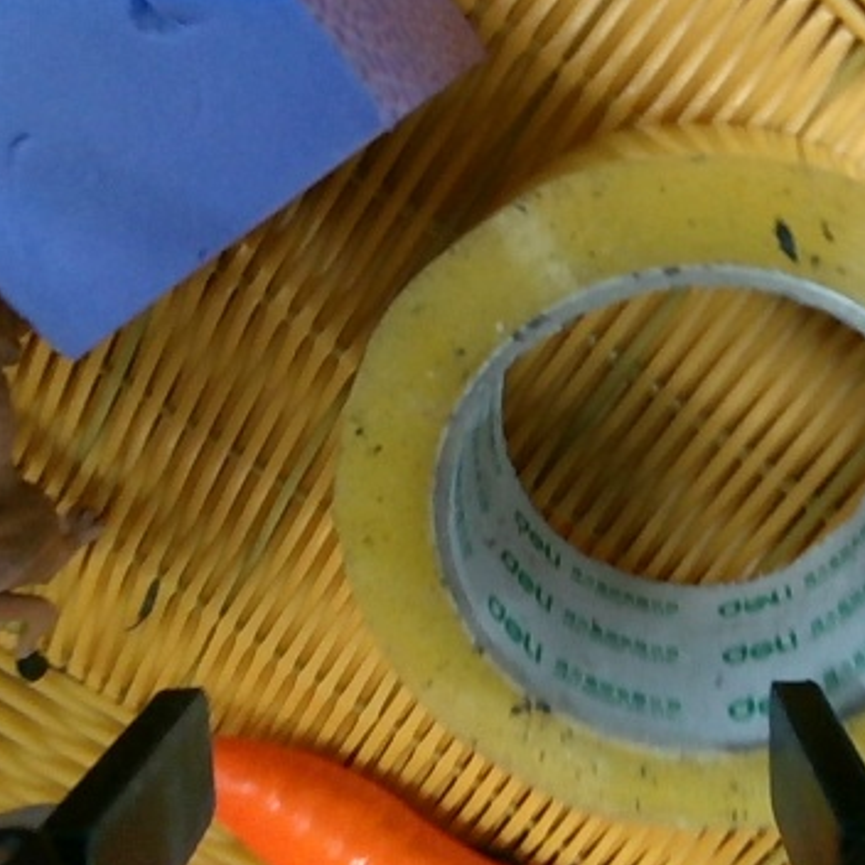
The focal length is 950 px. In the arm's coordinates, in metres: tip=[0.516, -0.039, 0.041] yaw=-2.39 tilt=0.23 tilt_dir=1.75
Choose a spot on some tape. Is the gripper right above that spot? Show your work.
Tape: pixel (613, 686)
Where the gripper would land: (493, 699)
Error right in the image ≈ 0.020 m
Error up in the image ≈ 0.001 m
Image right, in the arm's axes = (cos(yaw), sin(yaw)) = (cos(-2.39), sin(-2.39)) = (-0.731, -0.683)
Image up, in the arm's axes = (-sin(yaw), cos(yaw)) = (0.683, -0.731)
Move = error right · image right + error up · image up = 0.020 · (-0.731, -0.683) + 0.001 · (0.683, -0.731) = (-0.014, -0.014) m
New position = tip + move = (0.516, -0.039) + (-0.014, -0.014) = (0.502, -0.053) m
Distance to move = √((-0.014)² + (-0.014)²) = 0.01980 m
Lined up (within 0.02 m)? 0.01980 < 0.02, so yes
